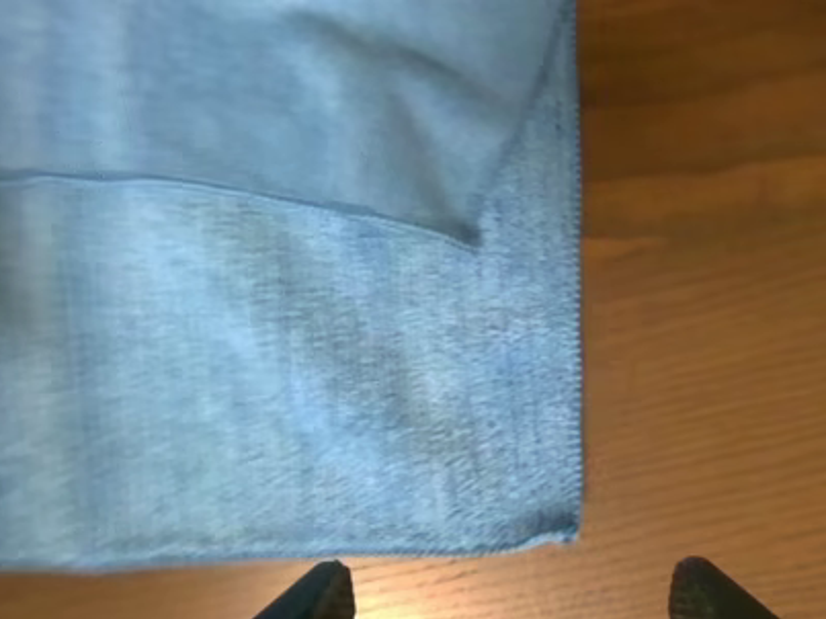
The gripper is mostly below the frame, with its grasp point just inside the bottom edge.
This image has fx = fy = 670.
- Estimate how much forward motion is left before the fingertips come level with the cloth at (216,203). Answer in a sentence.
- I'd say 156 mm.
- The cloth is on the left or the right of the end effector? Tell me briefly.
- Should be left.
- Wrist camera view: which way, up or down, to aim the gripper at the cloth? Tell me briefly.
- Up in the wrist-cam view.
